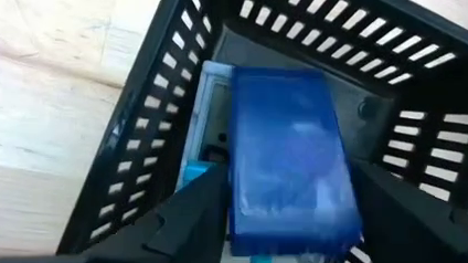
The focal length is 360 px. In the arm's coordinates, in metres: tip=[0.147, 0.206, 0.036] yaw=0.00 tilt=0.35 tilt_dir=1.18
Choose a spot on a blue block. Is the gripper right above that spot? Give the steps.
Blue block: at (289, 146)
Going straight down, the gripper lands at: (299, 183)
Offset right in the image ≈ -0.004 m
Offset up in the image ≈ 0.012 m
Image right, in the arm's axes = (cos(yaw), sin(yaw)) = (cos(0.00), sin(0.00)) = (1.000, 0.000)
Image up, in the arm's axes = (-sin(yaw), cos(yaw)) = (0.000, 1.000)
Move = offset right · image right + offset up · image up = -0.004 · (1.000, 0.000) + 0.012 · (0.000, 1.000) = (-0.004, 0.012) m
New position = tip + move = (0.147, 0.206) + (-0.004, 0.012) = (0.143, 0.218) m
Length of the move = √((-0.004)² + 0.012²) = 0.013 m
Lined up (within 0.02 m)? 0.013 < 0.02, so yes
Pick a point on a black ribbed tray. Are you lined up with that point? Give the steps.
Black ribbed tray: at (378, 35)
Going straight down, the gripper lands at: (299, 183)
Offset right in the image ≈ 0.032 m
Offset up in the image ≈ 0.048 m
Image right, in the arm's axes = (cos(yaw), sin(yaw)) = (cos(0.00), sin(0.00)) = (1.000, 0.000)
Image up, in the arm's axes = (-sin(yaw), cos(yaw)) = (0.000, 1.000)
Move = offset right · image right + offset up · image up = 0.032 · (1.000, 0.000) + 0.048 · (0.000, 1.000) = (0.032, 0.048) m
New position = tip + move = (0.147, 0.206) + (0.032, 0.048) = (0.179, 0.254) m
Length of the move = √(0.032² + 0.048²) = 0.058 m
Lined up (within 0.02 m)? 0.058 ≥ 0.02, so no
